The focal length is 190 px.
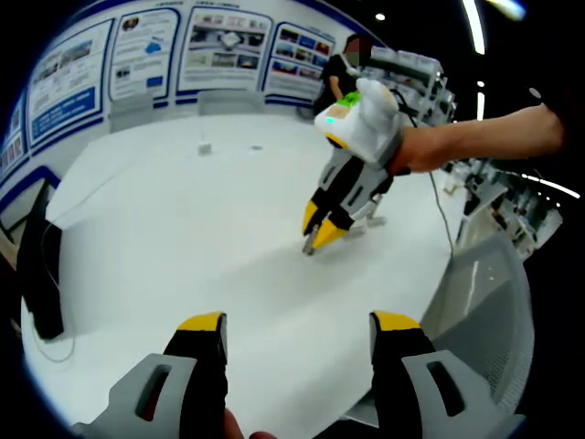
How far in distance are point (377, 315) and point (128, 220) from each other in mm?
370

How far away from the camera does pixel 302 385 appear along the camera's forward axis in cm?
14.4

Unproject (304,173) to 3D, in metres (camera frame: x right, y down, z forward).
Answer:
(0.025, -0.132, 0.493)

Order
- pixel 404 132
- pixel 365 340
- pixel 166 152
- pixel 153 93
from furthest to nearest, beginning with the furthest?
pixel 153 93, pixel 166 152, pixel 365 340, pixel 404 132

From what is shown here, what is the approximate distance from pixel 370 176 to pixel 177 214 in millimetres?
296

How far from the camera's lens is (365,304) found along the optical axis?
23.5 centimetres

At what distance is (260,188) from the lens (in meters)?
0.392

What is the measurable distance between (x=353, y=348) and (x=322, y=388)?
61 mm

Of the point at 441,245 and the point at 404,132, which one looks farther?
the point at 441,245

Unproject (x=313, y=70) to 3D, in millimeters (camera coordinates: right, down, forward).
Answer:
(257, -2120, 2069)

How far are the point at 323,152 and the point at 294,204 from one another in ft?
1.272

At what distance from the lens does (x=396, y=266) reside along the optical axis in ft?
0.989

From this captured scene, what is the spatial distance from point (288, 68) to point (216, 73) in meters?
0.927

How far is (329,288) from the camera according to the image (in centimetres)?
24.5

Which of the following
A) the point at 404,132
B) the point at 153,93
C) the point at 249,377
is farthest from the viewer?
the point at 153,93

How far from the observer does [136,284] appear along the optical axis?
0.175 metres

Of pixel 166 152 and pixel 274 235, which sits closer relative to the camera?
pixel 274 235

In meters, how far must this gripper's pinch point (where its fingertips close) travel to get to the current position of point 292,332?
0.097

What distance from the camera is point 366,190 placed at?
197 millimetres

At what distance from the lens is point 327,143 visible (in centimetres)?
80.4

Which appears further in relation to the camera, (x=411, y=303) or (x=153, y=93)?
(x=153, y=93)

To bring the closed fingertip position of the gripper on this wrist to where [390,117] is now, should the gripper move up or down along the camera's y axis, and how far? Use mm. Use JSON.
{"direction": "up", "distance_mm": 148}

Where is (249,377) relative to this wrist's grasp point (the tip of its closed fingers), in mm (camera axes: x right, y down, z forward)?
(-49, 91, 26)

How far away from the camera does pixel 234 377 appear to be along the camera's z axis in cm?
13.8

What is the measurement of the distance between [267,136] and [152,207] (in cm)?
53.4

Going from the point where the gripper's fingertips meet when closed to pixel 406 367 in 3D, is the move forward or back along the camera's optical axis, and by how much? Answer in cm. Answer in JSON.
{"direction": "back", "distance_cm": 6.6}

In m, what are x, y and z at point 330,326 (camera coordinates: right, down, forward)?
(0.041, 0.120, 0.204)
